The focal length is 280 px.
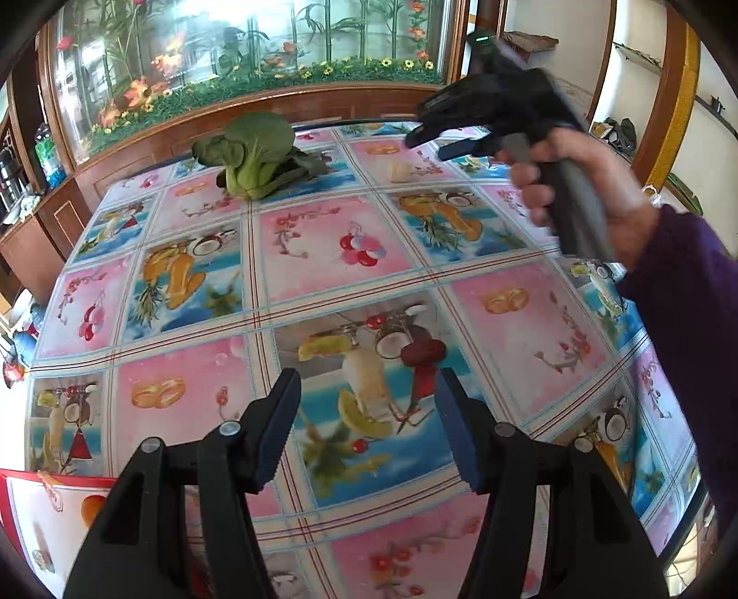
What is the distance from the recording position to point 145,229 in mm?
268

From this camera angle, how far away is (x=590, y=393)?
16.8cm

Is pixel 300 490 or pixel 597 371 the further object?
pixel 597 371

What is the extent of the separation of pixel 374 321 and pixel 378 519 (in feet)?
0.437

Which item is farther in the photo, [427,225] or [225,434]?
[427,225]

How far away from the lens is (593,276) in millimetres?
251

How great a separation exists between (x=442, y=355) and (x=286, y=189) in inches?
10.15

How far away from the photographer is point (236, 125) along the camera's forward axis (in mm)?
238

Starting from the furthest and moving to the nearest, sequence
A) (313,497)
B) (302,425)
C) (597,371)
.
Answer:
(597,371) > (302,425) > (313,497)

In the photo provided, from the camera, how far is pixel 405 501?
0.430 feet

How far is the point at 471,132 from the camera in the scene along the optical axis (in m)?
0.456

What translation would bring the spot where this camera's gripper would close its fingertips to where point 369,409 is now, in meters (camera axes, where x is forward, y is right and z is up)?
(0.035, 0.002, -0.030)

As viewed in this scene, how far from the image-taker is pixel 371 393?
0.172 meters

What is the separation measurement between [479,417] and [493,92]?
0.195m

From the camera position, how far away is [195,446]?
0.223ft

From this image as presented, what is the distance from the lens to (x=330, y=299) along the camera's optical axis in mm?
214

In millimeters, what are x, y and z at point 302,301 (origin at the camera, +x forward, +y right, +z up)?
(212, -48, 2)

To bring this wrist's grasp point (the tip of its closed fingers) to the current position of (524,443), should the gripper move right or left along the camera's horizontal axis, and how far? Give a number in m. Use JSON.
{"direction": "right", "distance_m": 0.046}

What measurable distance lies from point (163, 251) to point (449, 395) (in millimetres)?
302

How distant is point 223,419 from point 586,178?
0.288 meters

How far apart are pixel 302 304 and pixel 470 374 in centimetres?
13.2

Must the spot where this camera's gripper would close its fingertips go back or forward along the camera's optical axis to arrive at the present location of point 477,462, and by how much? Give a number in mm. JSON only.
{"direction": "back", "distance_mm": 66}

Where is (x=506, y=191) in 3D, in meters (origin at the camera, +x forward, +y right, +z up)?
(0.344, 0.200, 0.159)

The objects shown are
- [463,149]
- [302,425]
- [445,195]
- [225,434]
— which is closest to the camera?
[225,434]

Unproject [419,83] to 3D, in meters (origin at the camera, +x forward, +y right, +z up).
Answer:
(0.992, 0.245, 1.010)

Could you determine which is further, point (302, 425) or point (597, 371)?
point (597, 371)

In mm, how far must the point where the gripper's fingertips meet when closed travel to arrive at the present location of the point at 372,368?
52
